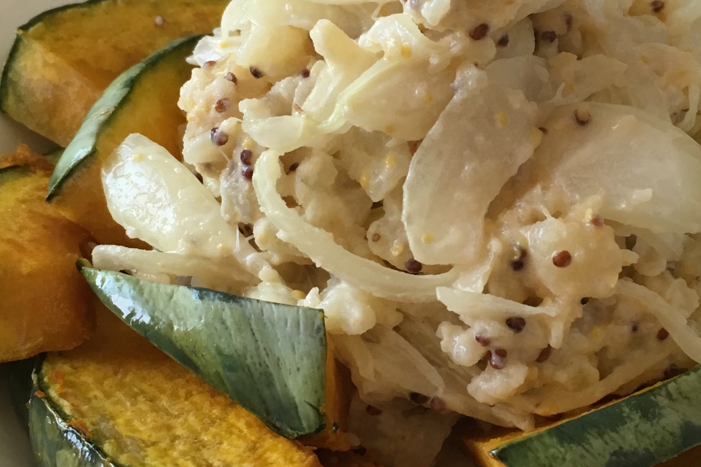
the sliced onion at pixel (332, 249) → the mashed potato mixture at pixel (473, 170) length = 2.8 cm
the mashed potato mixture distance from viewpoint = 28.3 cm
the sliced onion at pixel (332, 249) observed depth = 28.6 cm
